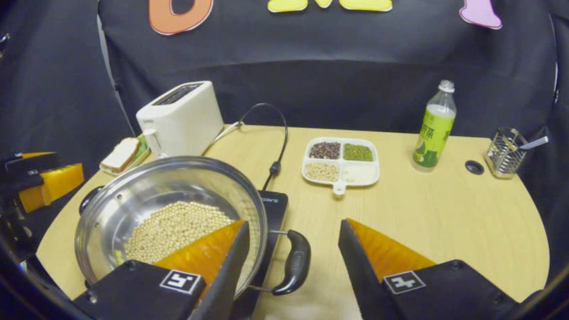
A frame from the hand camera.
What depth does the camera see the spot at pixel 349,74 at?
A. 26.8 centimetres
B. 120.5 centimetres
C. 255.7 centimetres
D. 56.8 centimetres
D.
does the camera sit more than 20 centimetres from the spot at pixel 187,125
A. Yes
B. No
A.
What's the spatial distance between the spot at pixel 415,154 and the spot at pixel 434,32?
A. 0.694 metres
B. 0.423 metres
B.
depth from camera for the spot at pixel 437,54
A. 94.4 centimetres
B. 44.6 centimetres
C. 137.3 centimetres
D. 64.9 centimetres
B.
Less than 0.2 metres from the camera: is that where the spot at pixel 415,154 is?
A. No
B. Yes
A.
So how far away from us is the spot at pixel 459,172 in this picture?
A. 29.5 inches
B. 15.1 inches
B.
